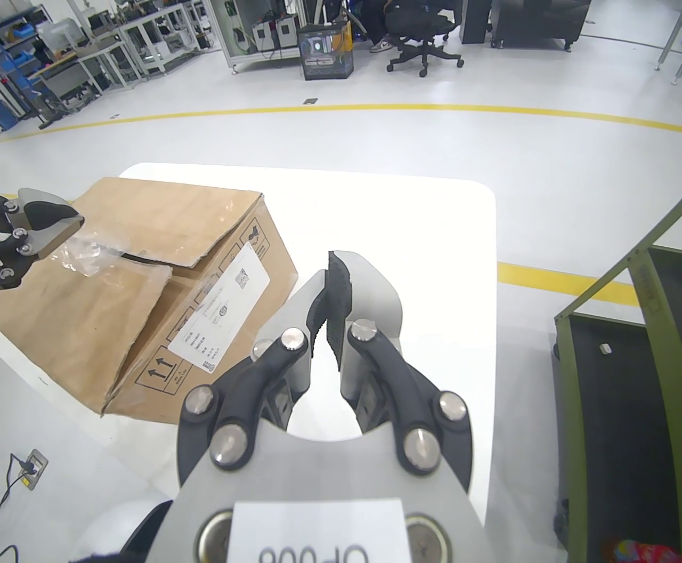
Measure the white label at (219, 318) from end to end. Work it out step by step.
Physical span ~ 12.9 cm
Edges: (186, 360), (263, 265)
Span in the image = sqrt((263 - 186)**2 + (360 - 265)**2) = 122 px
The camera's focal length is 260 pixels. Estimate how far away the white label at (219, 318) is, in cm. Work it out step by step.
Depth = focal length * physical span / span in the image = 260 * 12.9 / 122 = 27.5 cm
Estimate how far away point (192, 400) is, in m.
0.069
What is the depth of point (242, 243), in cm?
27.3
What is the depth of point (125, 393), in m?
0.189
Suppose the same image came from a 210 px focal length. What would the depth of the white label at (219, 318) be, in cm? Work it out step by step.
Depth = focal length * physical span / span in the image = 210 * 12.9 / 122 = 22.2 cm
